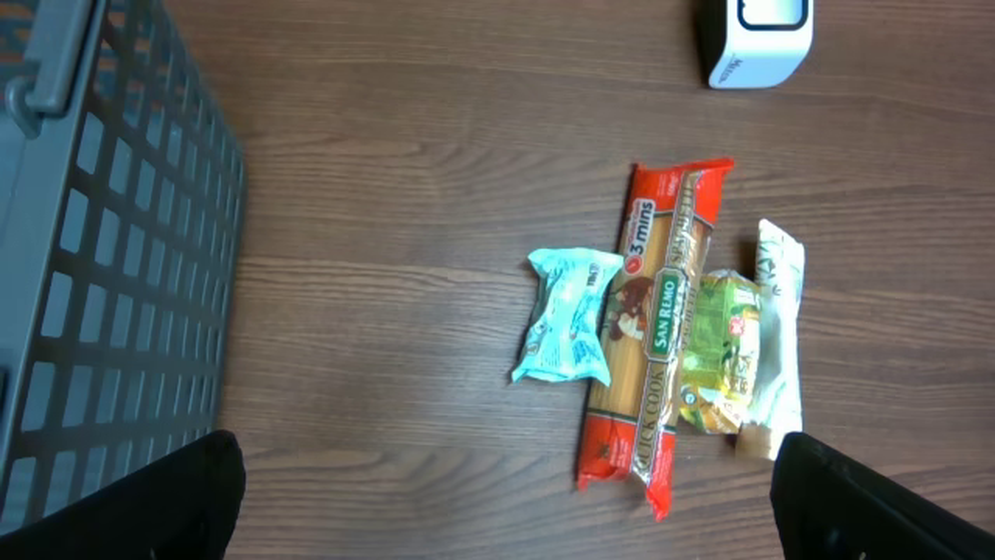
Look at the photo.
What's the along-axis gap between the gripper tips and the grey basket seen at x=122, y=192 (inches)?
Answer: approx. 6 inches
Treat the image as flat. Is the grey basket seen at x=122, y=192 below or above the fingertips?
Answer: above
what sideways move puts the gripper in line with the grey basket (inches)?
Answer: left 7 inches
